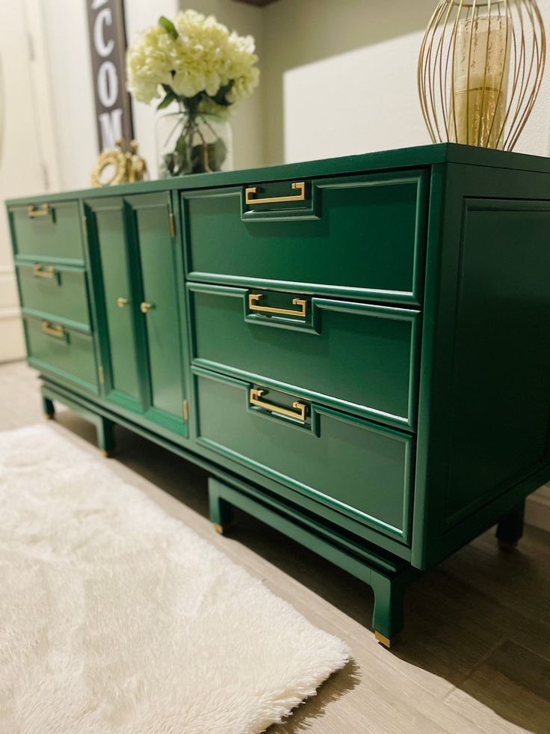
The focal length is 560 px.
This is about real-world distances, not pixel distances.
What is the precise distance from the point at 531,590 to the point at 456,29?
1115 millimetres

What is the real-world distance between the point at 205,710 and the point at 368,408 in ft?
1.82

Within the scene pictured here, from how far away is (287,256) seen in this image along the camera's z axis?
1092mm

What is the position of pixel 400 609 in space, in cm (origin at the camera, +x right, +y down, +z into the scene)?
(23, 45, 104)

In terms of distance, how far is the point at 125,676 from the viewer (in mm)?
971

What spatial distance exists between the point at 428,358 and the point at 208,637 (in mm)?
657

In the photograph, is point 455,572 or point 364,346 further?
point 455,572

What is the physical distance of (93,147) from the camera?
8.90 ft

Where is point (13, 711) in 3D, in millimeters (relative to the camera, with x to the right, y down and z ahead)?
(-418, 548, 898)

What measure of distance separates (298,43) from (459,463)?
1.48 metres

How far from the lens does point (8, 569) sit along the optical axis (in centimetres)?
128

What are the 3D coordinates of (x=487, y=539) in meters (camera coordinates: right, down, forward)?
(0.52, 0.42, 1.38)

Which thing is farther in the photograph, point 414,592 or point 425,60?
point 425,60

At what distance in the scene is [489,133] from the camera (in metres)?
1.06

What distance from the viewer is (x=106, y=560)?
1.31 m

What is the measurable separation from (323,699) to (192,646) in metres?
0.26

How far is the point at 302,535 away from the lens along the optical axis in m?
1.20

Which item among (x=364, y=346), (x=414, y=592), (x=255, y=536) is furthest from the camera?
(x=255, y=536)

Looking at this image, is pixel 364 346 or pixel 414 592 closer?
pixel 364 346

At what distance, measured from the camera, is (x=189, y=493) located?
165 centimetres

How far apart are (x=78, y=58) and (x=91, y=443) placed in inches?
72.6

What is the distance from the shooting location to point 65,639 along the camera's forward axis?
3.49ft

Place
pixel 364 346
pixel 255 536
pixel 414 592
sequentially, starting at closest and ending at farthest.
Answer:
pixel 364 346 < pixel 414 592 < pixel 255 536
